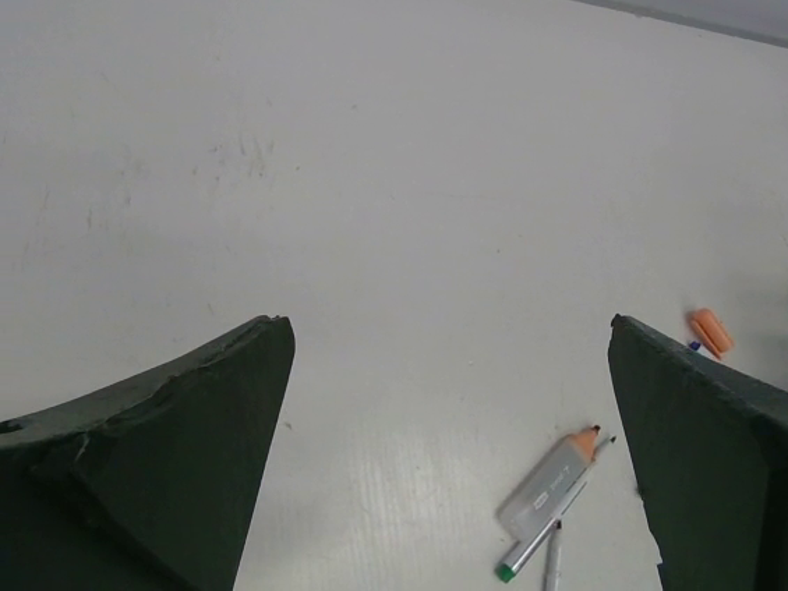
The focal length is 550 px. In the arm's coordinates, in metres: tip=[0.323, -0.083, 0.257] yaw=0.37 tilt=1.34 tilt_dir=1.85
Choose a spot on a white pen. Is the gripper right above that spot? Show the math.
White pen: at (552, 563)
Spot straight below the gripper: (319, 438)
Gap right in the picture: about 0.163 m
Gap up in the picture: about -0.074 m
Picture right, in the arm's axes = (cos(yaw), sin(yaw)) = (cos(0.37), sin(0.37)) = (0.932, 0.362)
Picture up, in the arm's axes = (-sin(yaw), cos(yaw)) = (-0.362, 0.932)
Move = gap right * picture right + gap up * picture up = 0.163 * (0.932, 0.362) + (-0.074) * (-0.362, 0.932) = (0.179, -0.010) m
Goal = tip + move = (0.323, -0.083) + (0.179, -0.010) = (0.502, -0.093) m
Length of the move = sqrt(0.179^2 + (-0.010)^2) = 0.179 m
Lined up (within 0.02 m)? 0.179 >= 0.02, so no
